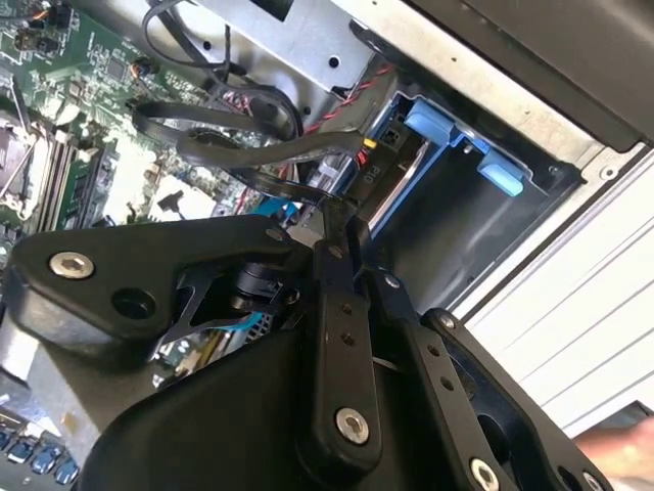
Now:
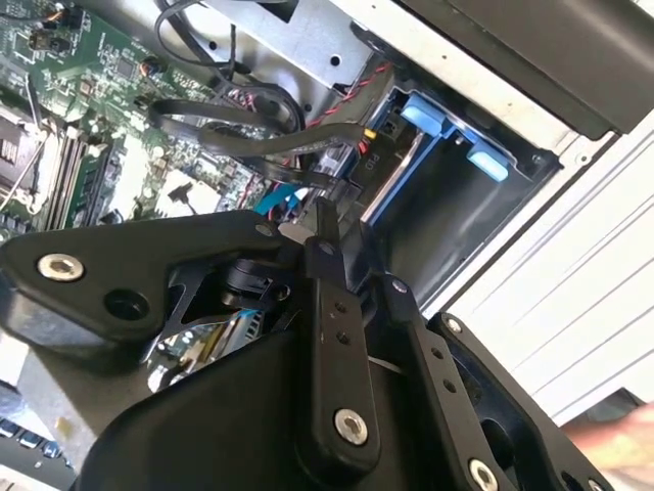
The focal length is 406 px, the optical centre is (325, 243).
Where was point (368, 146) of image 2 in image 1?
[368, 157]
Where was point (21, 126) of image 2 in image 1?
[10, 129]
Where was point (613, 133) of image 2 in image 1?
[644, 144]
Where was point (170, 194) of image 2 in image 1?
[160, 203]
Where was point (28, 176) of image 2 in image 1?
[17, 181]
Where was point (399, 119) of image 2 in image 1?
[402, 127]
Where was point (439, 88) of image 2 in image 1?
[447, 93]
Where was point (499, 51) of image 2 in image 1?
[515, 53]
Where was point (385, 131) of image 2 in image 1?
[387, 141]
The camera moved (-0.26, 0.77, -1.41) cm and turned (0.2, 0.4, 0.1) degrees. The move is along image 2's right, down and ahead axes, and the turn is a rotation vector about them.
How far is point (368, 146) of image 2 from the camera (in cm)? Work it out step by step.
Match in image 1: (368, 157)
Lens distortion: small
Without the rotation = (368, 157) rotated by (-0.2, -0.4, -0.1) degrees = (365, 158)
Parallax in y = 158 - 146 = 12 px
Pixels from centre = 158 - 243 = -85 px
Depth = (focal length * move down - pixels from centre * move ahead) / parallax = (406 * 0.77 - (-85) * (-1.41)) / 12 = (312.62 - 119.85) / 12 = 192.77 / 12 = 16.1 cm
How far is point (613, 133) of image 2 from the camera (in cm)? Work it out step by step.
Match in image 1: (644, 144)
Lens distortion: small
Without the rotation = (644, 144) rotated by (-0.2, -0.4, -0.1) degrees = (639, 145)
Parallax in x = 639 - 613 = 26 px
Pixels from centre = 639 - 325 = 314 px
Depth = (focal length * move right - pixels from centre * move ahead) / parallax = (406 * (-0.26) - 314 * (-1.41)) / 26 = (-105.56 - (-442.74)) / 26 = 337.18 / 26 = 13.0 cm
